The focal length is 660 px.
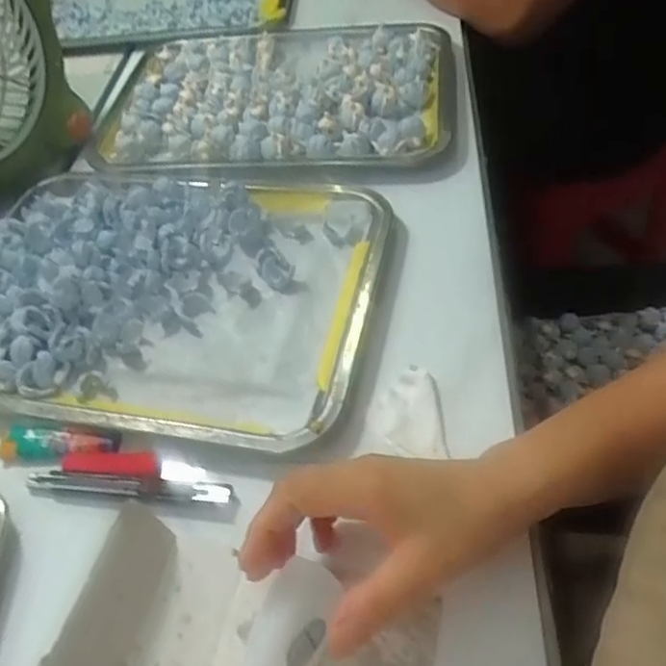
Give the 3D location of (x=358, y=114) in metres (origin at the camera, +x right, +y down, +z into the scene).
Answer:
(0.024, -0.203, 0.615)

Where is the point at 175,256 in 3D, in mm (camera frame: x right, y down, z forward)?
(-127, -62, 537)

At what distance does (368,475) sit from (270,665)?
100 millimetres

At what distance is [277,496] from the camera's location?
12.38 inches

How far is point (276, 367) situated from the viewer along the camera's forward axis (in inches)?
18.60

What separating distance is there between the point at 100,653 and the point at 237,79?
565 millimetres

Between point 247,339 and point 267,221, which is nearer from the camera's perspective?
point 247,339

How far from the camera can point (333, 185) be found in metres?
0.57

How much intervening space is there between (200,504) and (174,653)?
0.276ft

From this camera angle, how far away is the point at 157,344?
490 millimetres

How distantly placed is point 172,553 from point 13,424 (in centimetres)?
15.5

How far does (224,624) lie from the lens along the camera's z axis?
1.169 ft

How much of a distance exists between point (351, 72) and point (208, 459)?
0.44 meters

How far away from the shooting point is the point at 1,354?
0.47 meters

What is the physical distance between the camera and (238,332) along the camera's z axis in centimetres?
49.6

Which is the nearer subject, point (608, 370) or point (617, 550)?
point (617, 550)

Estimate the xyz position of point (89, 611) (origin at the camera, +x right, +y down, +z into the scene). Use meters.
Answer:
(-0.120, 0.137, 0.327)

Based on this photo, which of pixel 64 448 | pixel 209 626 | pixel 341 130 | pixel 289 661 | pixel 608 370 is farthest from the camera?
pixel 608 370

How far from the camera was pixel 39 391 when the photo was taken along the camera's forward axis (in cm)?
46.0

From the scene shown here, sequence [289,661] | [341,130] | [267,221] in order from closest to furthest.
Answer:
[289,661] → [267,221] → [341,130]

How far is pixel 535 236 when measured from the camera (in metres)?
1.27

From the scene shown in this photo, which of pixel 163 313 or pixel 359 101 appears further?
pixel 359 101

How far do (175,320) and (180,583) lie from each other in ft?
0.66
